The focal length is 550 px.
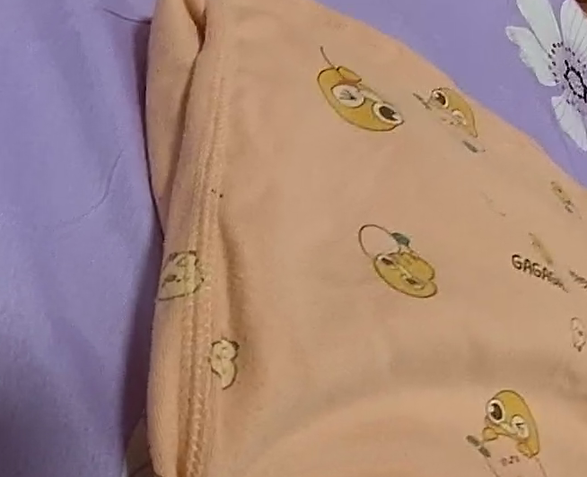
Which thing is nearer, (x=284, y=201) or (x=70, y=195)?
(x=70, y=195)

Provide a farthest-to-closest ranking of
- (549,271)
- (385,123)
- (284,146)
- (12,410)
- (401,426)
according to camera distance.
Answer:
(549,271), (385,123), (284,146), (401,426), (12,410)

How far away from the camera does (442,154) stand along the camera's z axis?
8.89 inches

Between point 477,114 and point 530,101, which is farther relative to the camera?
point 530,101

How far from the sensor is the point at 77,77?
15.0cm

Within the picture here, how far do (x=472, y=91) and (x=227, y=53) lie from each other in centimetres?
21.2

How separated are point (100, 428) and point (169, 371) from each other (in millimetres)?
19

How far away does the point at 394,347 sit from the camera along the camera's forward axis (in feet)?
0.490

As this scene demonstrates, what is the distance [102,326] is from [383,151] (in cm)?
12.5

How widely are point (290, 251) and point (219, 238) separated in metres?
0.021

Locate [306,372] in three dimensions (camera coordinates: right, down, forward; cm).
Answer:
(0.3, 3.2, 13.0)

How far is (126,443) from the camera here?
0.103 metres

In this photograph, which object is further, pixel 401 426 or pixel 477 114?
pixel 477 114

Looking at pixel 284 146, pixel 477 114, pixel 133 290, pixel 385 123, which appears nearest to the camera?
pixel 133 290

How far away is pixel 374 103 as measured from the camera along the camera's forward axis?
0.717ft

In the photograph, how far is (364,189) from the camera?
0.182 meters

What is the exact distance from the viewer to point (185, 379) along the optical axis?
11.1cm

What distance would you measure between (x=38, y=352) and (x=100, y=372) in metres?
0.014

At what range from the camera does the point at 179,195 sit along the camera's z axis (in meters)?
0.136

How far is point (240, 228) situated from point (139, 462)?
0.209 ft

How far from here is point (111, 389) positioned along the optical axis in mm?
108

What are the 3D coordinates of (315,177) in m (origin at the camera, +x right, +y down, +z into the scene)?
(0.007, -0.019, 0.171)

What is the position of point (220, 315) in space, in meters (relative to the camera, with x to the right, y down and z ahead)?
(-0.017, 0.018, 0.126)
